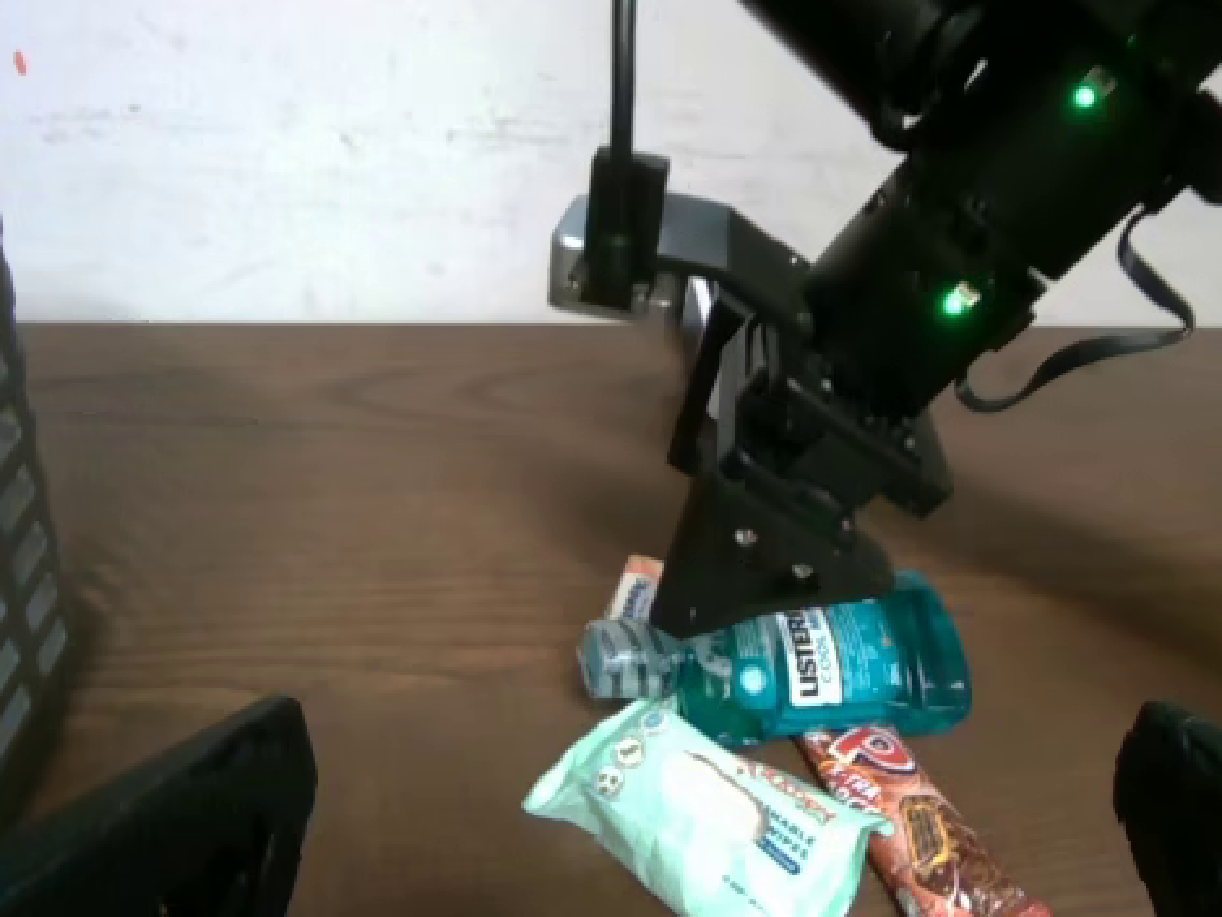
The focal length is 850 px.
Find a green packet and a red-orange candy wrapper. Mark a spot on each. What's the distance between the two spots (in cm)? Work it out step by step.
Green packet: at (730, 837), depth: about 30.9 cm
Red-orange candy wrapper: at (944, 876), depth: about 32.5 cm
Offset in the image plane: about 8.6 cm
Depth offset = 32.5 - 30.9 = 1.6 cm
Distance = sqrt(offset in the image plane^2 + depth offset^2) = sqrt(8.6^2 + 1.6^2) = 8.7 cm
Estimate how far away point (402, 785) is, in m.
0.336
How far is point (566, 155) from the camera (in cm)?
60.3
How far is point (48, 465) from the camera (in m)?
0.455
